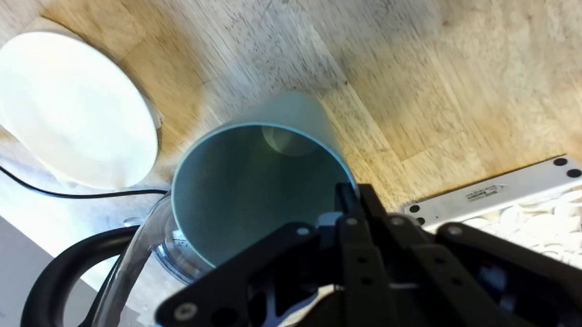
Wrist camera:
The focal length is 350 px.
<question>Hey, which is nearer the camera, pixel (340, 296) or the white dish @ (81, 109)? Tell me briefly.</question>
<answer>The nearer one is pixel (340, 296).</answer>
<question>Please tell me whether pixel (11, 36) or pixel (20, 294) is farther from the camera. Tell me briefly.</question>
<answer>Pixel (20, 294), by depth.</answer>
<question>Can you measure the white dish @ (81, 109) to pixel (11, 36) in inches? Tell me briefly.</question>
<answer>Close to 3.6 in.</answer>
